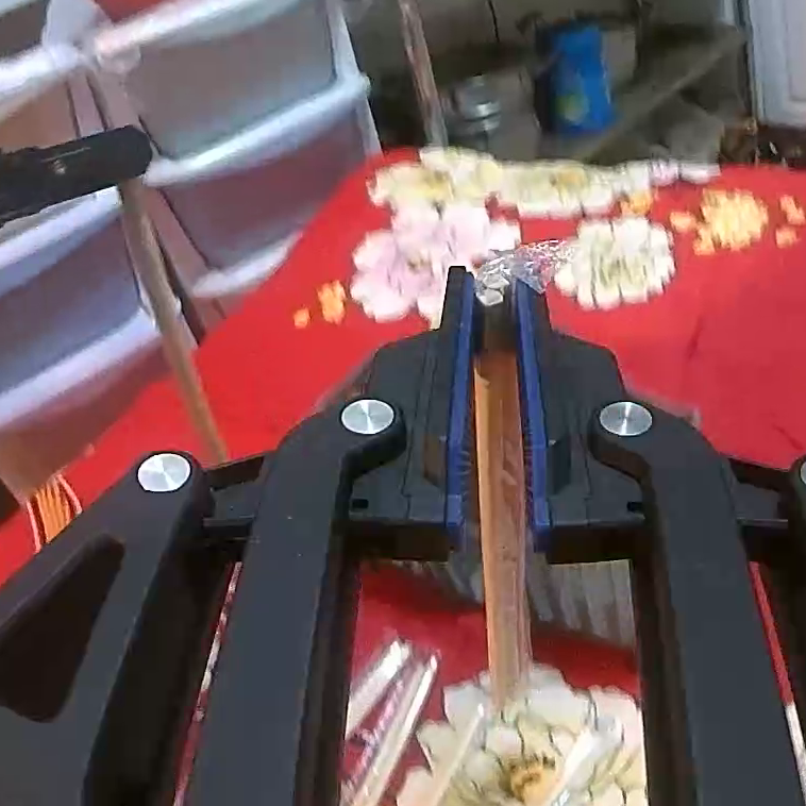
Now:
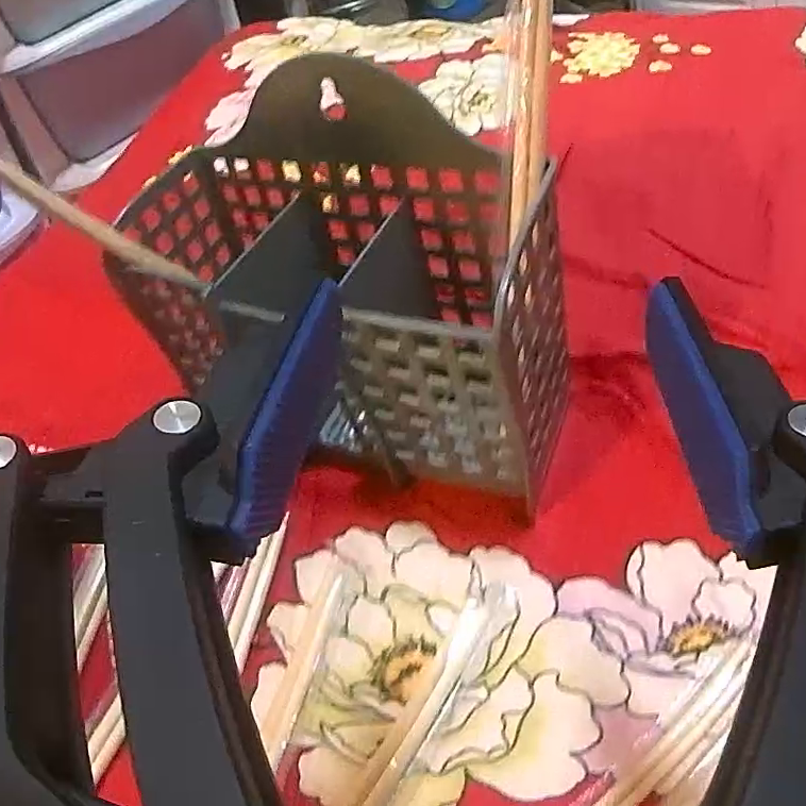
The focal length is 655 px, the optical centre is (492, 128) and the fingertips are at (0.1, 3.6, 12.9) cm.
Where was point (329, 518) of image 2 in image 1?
[473, 657]
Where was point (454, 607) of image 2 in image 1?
[572, 733]
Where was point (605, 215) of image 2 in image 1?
[728, 399]
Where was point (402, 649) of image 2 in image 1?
[527, 762]
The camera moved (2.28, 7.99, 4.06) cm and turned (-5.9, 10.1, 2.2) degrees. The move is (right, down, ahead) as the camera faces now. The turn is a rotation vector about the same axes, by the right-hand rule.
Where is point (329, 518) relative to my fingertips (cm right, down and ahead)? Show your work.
Match in image 1: (473, 657)
Lens distortion: too large to triangulate
Depth by eye: about 23.1 cm
Right of the camera: about -6.8 cm
Down from the camera: about 16.2 cm
Offset = (right, down, depth) - fingertips = (-6.8, 16.2, 23.1) - (0.1, 3.6, 12.9) = (-6.9, 12.6, 10.2) cm
Between the fingers? no
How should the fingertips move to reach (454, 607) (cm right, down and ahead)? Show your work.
Match in image 1: (572, 733)
Lens distortion: too large to triangulate
Depth by eye: about 19.3 cm
Right of the camera: about -1.4 cm
Down from the camera: about 17.6 cm
Offset = (right, down, depth) - fingertips = (-1.4, 17.6, 19.3) - (0.1, 3.6, 12.9) = (-1.5, 14.0, 6.4) cm
Between the fingers? no
